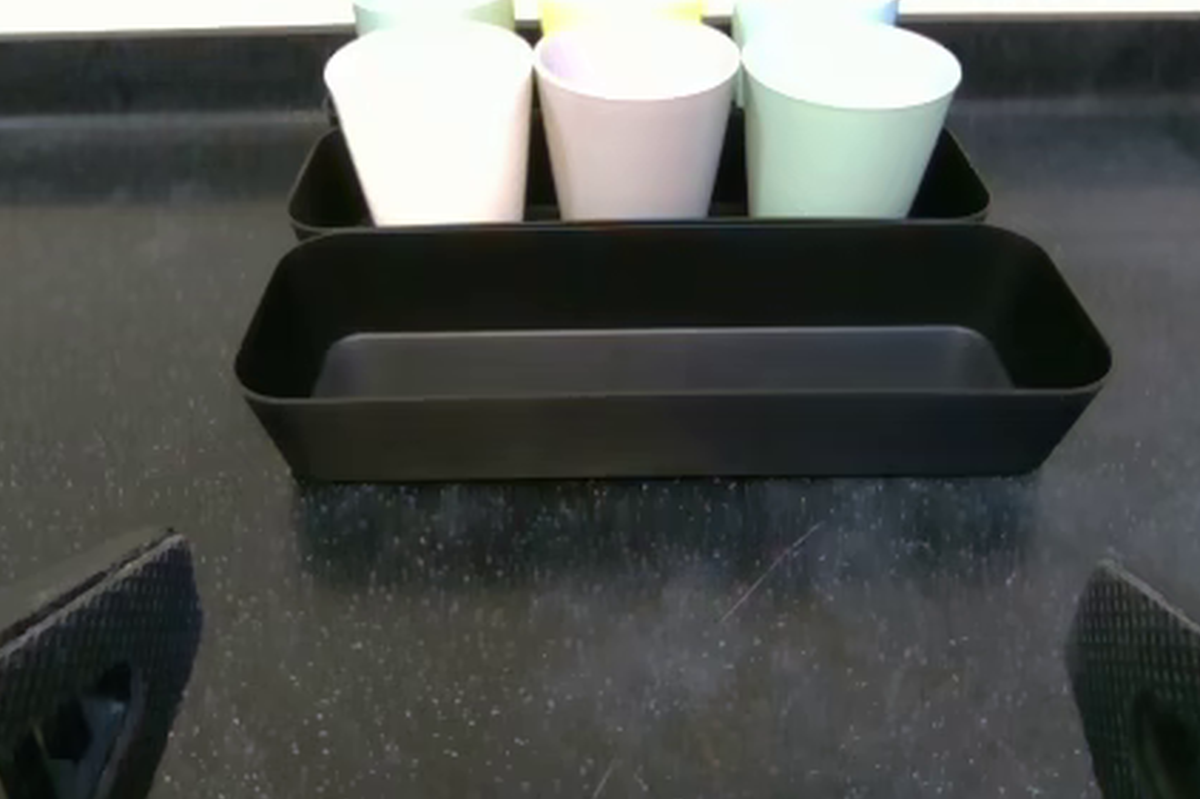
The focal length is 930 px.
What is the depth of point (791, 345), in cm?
34.2
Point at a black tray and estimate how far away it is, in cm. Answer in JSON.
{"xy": [735, 348], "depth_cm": 34.1}
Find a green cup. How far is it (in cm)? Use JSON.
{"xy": [811, 69], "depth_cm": 35.3}
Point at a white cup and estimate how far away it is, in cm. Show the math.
Location: (425, 83)
Opposite edges: (342, 123), (527, 123)
Apparent size = 527 − 342 = 185 px
Physical size ≈ 6.8 cm
Distance from the camera = focal length × physical size / apparent size = 930 × 6.8 / 185 = 34.2 cm
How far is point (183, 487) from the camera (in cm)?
29.8
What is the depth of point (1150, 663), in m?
0.084
